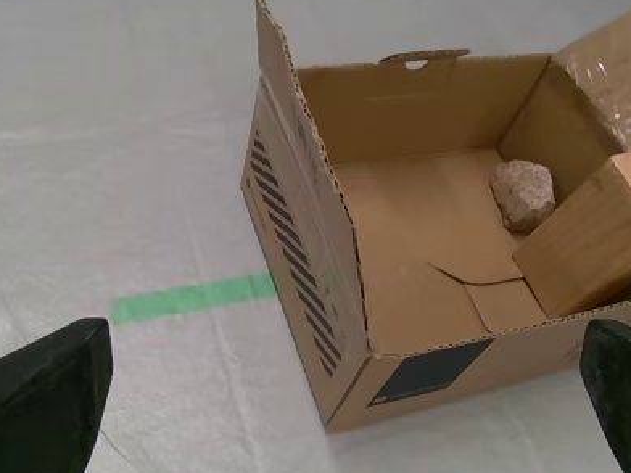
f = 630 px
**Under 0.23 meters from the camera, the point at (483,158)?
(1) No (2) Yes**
(1) No

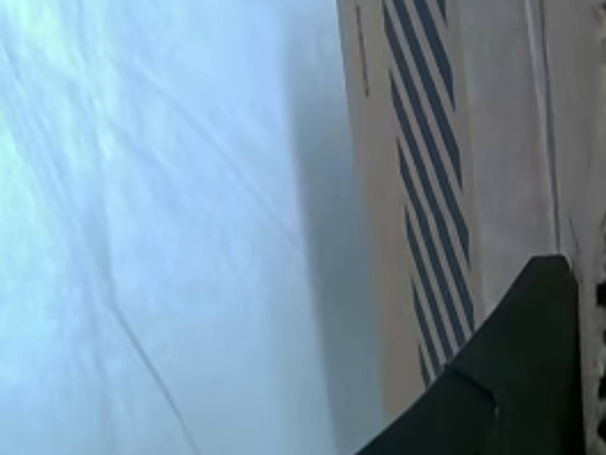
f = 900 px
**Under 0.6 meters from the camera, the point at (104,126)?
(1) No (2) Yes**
(2) Yes

